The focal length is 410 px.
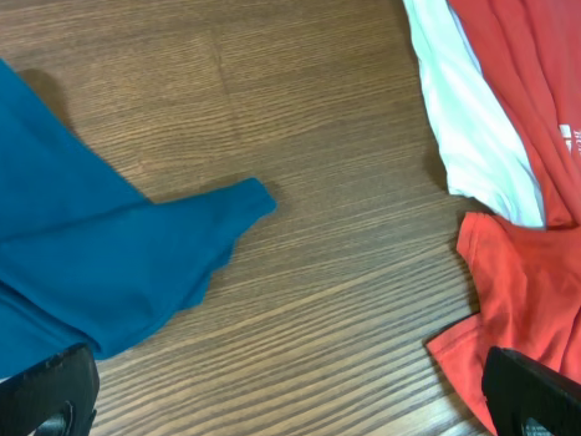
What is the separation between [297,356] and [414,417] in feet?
0.327

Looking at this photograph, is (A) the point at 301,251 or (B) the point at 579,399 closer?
(B) the point at 579,399

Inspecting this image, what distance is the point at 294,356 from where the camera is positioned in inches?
11.41

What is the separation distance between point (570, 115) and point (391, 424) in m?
0.293

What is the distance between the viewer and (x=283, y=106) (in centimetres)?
31.8

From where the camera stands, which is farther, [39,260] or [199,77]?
[199,77]

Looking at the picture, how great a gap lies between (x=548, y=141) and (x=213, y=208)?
26.3cm

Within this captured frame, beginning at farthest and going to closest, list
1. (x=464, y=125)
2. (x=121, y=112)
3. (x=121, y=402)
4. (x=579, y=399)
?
(x=464, y=125), (x=121, y=112), (x=121, y=402), (x=579, y=399)

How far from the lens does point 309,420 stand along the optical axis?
11.20 inches

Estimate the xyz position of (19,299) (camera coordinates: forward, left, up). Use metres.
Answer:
(0.266, 0.177, -0.053)

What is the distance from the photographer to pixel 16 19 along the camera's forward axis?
0.974 ft

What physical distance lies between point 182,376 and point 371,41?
30.1 cm

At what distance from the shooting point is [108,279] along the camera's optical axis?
0.275 metres

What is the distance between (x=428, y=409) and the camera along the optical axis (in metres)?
0.298

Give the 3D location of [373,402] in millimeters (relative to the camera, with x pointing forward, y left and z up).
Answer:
(293, -61, -135)

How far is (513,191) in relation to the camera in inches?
12.19

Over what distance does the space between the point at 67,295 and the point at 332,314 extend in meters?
0.183

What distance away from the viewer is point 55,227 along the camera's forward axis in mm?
277

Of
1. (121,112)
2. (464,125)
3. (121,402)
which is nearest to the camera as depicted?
(121,402)

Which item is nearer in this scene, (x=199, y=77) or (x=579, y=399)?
(x=579, y=399)

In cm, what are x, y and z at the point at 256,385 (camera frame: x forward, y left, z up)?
(28.3, 2.3, -11.7)

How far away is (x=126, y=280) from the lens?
276 millimetres

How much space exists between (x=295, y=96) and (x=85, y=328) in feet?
0.739
